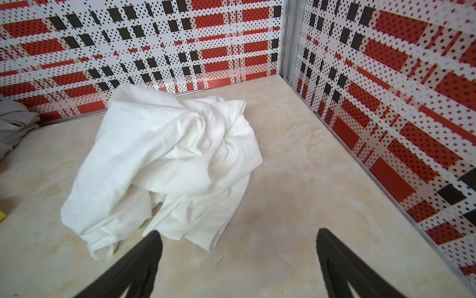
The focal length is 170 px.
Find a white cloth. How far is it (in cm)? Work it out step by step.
Location: (174, 152)
Endpoints: (93, 146), (236, 208)
Span in the image = √((236 - 93)² + (208 - 146)²) = 156 px
Actual span ≈ 18.8 cm
Depth = focal length · actual span / span in the image = 170 · 18.8 / 156 = 20.5 cm
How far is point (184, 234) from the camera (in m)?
0.226
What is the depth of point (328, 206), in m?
0.237
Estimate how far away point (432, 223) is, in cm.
24.0
